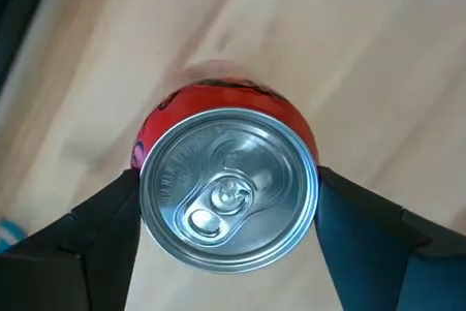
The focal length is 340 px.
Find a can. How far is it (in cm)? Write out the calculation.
Location: (224, 156)
Edge pixels: (208, 78), (247, 271)
Apparent span = √((247 - 208)² + (271 - 78)²) = 197 px
Real span ≈ 5.6 cm
Distance = focal length × real span / apparent span = 340 × 5.6 / 197 = 9.7 cm
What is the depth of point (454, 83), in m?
0.209
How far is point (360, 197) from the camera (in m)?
0.082
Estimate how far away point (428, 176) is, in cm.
22.9
